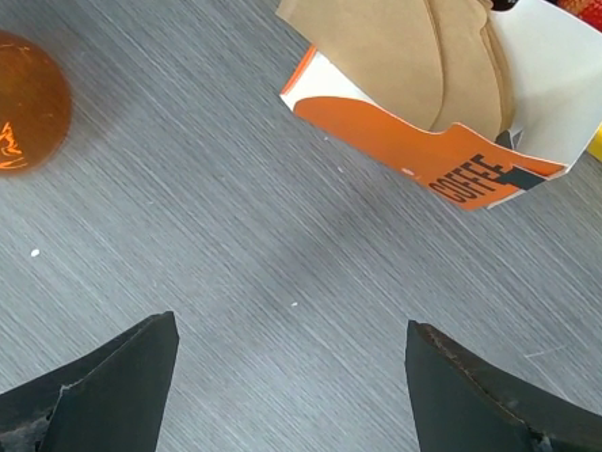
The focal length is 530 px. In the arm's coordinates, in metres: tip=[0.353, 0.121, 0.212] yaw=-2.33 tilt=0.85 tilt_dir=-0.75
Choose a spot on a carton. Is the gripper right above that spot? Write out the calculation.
Carton: at (568, 71)
Spot straight below the gripper: (295, 290)
Error right in the image ≈ 0.122 m
Error up in the image ≈ 0.105 m
Image right, in the arm's axes = (cos(yaw), sin(yaw)) = (cos(-2.33), sin(-2.33)) = (-0.688, -0.725)
Image up, in the arm's axes = (-sin(yaw), cos(yaw)) = (0.725, -0.688)
Move = error right × image right + error up × image up = 0.122 × (-0.688, -0.725) + 0.105 × (0.725, -0.688) = (-0.008, -0.161) m
New position = tip + move = (0.353, 0.121) + (-0.008, -0.161) = (0.345, -0.040) m
Length of the move = √((-0.008)² + (-0.161)²) = 0.161 m
Lined up (within 0.02 m)? 0.161 ≥ 0.02, so no
